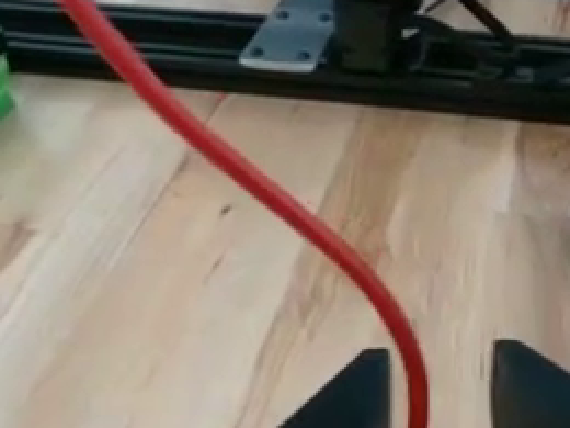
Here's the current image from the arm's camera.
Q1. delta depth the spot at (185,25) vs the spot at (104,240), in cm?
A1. 14.5 centimetres.

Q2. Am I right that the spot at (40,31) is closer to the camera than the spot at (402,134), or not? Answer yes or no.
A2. No.

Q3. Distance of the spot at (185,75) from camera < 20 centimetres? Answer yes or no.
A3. No.

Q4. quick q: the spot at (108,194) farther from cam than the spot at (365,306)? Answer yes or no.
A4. Yes.

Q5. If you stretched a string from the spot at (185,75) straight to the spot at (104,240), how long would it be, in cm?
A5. Straight line: 15.1 centimetres.

